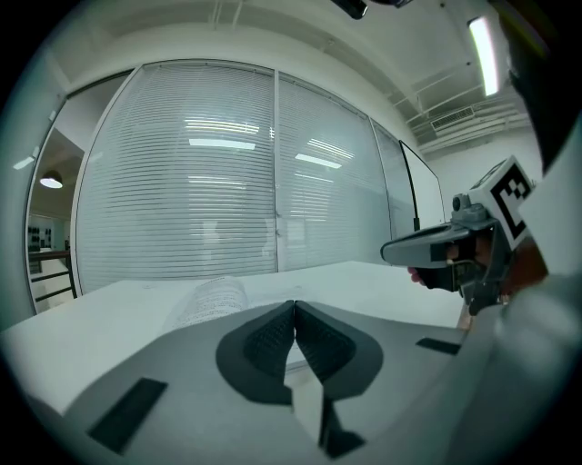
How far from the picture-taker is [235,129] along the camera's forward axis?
0.601 m

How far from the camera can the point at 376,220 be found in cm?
99.5

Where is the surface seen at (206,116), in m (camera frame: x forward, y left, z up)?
(0.535, 0.460, 0.629)

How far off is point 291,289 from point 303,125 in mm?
959

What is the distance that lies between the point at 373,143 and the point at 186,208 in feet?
5.126

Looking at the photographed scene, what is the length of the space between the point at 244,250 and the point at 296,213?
1.062 feet

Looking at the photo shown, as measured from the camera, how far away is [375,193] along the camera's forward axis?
1.006 m

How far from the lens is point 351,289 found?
1.303ft

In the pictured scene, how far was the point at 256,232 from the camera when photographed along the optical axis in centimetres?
62.9

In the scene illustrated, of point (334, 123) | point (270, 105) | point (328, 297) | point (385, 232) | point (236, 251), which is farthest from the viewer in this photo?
point (385, 232)

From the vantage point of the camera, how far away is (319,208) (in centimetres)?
77.9

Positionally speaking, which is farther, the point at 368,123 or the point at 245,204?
the point at 368,123

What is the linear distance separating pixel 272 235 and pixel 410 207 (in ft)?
5.214

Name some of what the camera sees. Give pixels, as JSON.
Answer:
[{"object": "book", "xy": [208, 299]}]

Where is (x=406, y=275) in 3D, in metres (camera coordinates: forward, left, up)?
(0.436, -0.447, -0.169)

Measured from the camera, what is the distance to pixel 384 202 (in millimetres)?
1051

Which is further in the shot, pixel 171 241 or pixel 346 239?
pixel 346 239

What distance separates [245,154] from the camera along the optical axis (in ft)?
2.031
